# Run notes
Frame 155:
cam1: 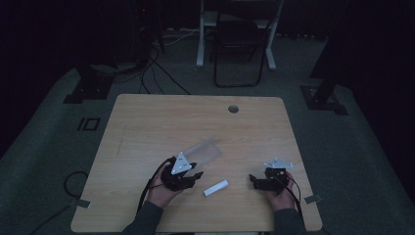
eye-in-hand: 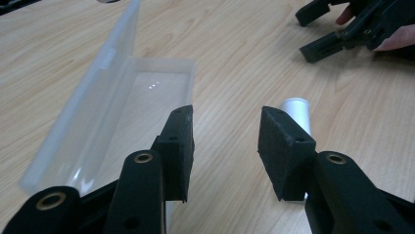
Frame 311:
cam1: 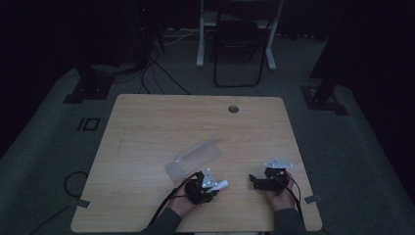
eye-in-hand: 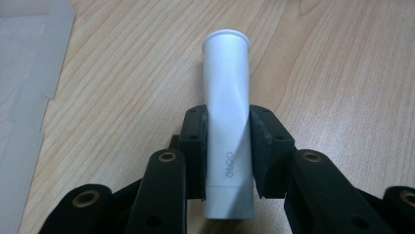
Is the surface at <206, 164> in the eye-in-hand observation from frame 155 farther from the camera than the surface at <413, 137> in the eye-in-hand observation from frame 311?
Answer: Yes.
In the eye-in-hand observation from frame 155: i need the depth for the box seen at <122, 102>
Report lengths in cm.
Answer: Roughly 21.5 centimetres.
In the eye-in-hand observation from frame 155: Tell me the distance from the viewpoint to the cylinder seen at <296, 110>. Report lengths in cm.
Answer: Roughly 18.5 centimetres.
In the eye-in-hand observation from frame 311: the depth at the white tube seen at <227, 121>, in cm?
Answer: Roughly 8.3 centimetres.
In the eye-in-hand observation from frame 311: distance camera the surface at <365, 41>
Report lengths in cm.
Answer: Roughly 13.6 centimetres.
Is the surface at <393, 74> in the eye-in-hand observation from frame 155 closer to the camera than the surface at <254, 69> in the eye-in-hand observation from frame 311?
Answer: No.
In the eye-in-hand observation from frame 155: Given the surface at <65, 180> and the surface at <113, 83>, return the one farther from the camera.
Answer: The surface at <113, 83>.
